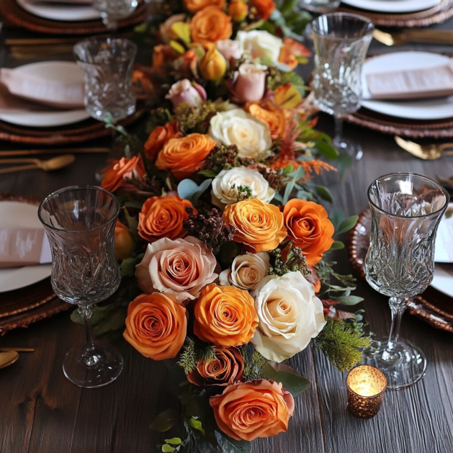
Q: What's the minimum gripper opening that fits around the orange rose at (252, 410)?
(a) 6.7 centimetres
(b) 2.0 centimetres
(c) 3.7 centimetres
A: (a) 6.7 centimetres
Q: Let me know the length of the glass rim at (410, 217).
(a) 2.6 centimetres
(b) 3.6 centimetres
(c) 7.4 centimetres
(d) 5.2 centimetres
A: (c) 7.4 centimetres
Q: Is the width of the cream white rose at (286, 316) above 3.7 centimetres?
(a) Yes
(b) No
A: (a) Yes
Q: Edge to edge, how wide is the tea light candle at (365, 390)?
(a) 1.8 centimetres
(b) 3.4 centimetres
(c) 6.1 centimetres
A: (b) 3.4 centimetres
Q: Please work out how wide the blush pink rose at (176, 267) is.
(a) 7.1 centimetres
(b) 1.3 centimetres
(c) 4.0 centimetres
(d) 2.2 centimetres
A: (a) 7.1 centimetres
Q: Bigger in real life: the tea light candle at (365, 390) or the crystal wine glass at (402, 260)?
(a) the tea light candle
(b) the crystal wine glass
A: (b) the crystal wine glass
